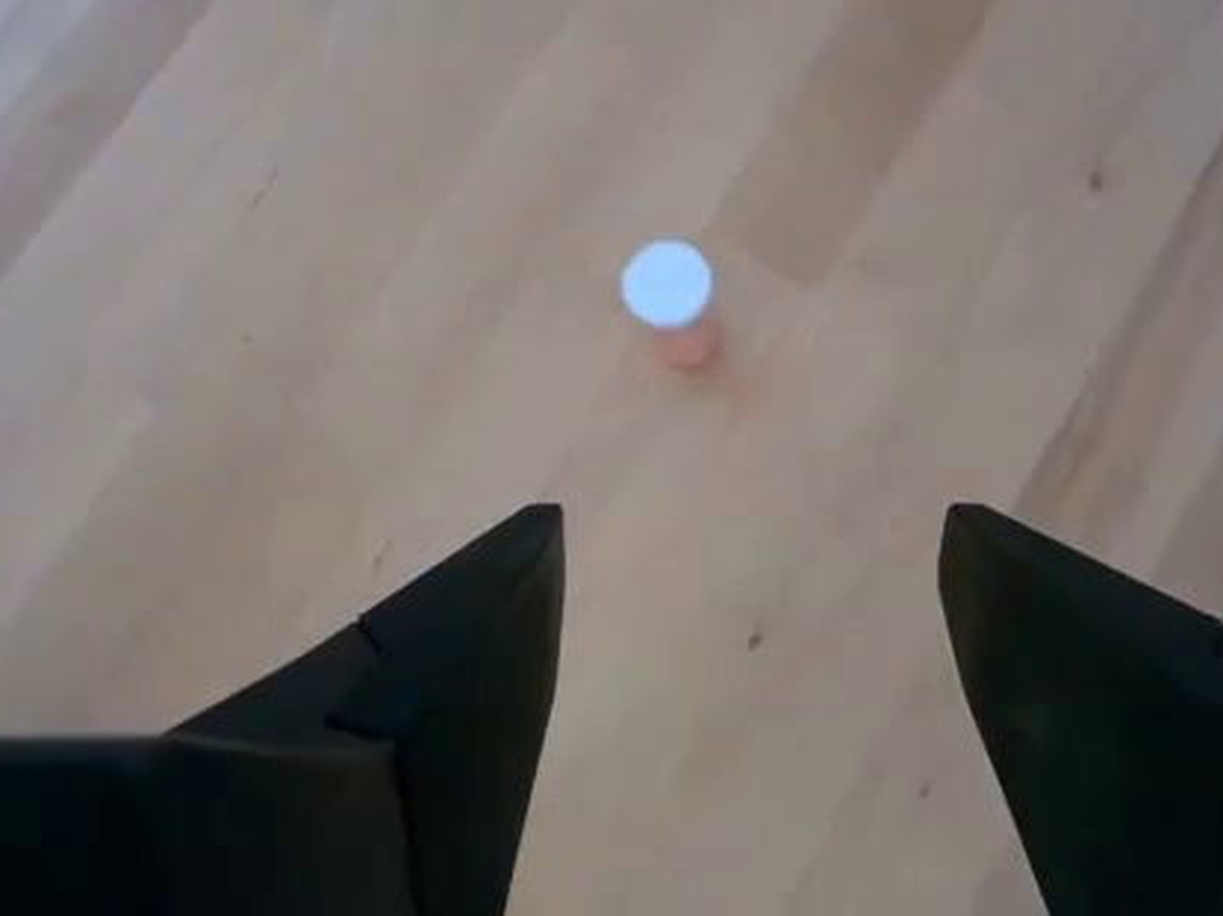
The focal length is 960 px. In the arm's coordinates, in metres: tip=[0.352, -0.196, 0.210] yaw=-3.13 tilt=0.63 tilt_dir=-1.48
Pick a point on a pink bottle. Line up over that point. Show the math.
Pink bottle: at (670, 272)
Where the gripper would land: (732, 635)
Gap right in the picture ≈ -0.017 m
Gap up in the picture ≈ 0.103 m
Picture right, in the arm's axes = (cos(yaw), sin(yaw)) = (cos(-3.13), sin(-3.13)) = (-1.000, -0.012)
Picture up, in the arm's axes = (-sin(yaw), cos(yaw)) = (0.012, -1.000)
Move = gap right × picture right + gap up × picture up = -0.017 × (-1.000, -0.012) + 0.103 × (0.012, -1.000) = (0.018, -0.103) m
Goal = tip + move = (0.352, -0.196) + (0.018, -0.103) = (0.370, -0.299) m
Distance to move = √(0.018² + (-0.103)²) = 0.105 m
Lined up before moving (within 0.02 m)? 0.105 ≥ 0.02, so no
